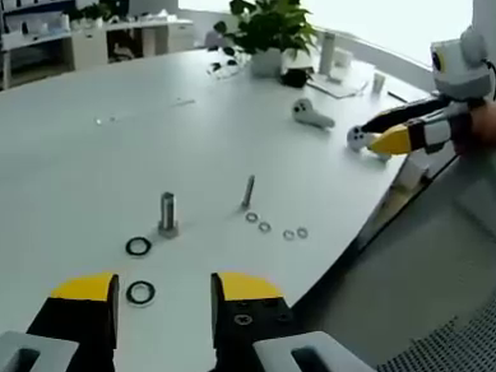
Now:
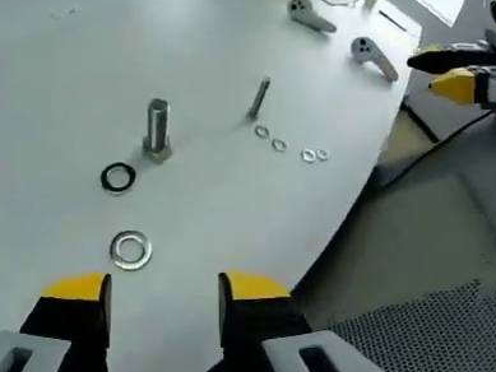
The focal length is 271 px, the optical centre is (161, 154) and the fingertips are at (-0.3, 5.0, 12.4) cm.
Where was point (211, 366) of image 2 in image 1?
[205, 371]
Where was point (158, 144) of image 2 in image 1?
[168, 225]
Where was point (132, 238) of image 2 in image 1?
[143, 286]
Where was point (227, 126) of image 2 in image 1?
[225, 214]
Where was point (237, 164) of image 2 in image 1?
[229, 241]
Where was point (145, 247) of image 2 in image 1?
[153, 293]
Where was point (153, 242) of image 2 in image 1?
[159, 291]
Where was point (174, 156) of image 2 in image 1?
[182, 235]
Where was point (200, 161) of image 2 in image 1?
[202, 238]
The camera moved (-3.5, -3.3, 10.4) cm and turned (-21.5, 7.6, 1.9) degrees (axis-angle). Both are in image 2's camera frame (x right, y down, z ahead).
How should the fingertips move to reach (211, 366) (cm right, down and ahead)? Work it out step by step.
In image 1: (205, 371)
Lens distortion: too large to triangulate
Depth by eye ≈ 16.7 cm
Right of the camera ≈ 4.0 cm
Down from the camera ≈ 17.1 cm
From the fingertips = (right, down, depth) − fingertips = (4.0, 17.1, 16.7) − (-0.3, 5.0, 12.4) = (4.3, 12.1, 4.3) cm
Would the fingertips close on that exact spot? no
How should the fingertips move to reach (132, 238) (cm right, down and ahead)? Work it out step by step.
In image 1: (143, 286)
Lens distortion: too large to triangulate
Depth by eye ≈ 23.2 cm
Right of the camera ≈ -2.6 cm
Down from the camera ≈ 7.4 cm
From the fingertips = (right, down, depth) − fingertips = (-2.6, 7.4, 23.2) − (-0.3, 5.0, 12.4) = (-2.3, 2.4, 10.8) cm
Would the fingertips close on that exact spot? no
